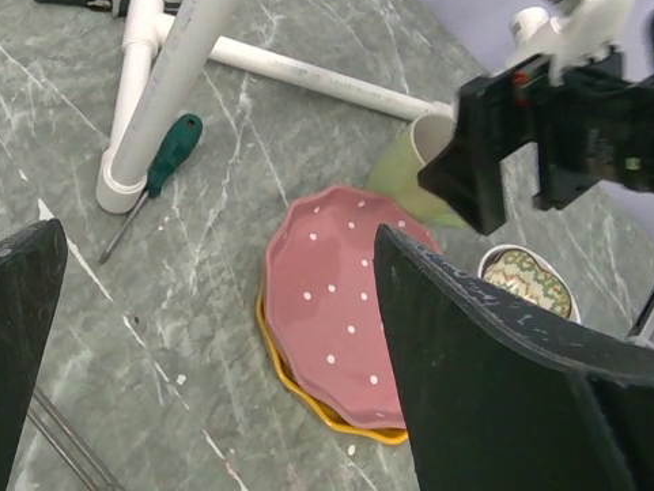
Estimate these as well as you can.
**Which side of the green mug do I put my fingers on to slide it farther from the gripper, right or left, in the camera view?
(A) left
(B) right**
(A) left

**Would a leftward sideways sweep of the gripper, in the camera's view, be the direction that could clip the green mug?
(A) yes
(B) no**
(B) no

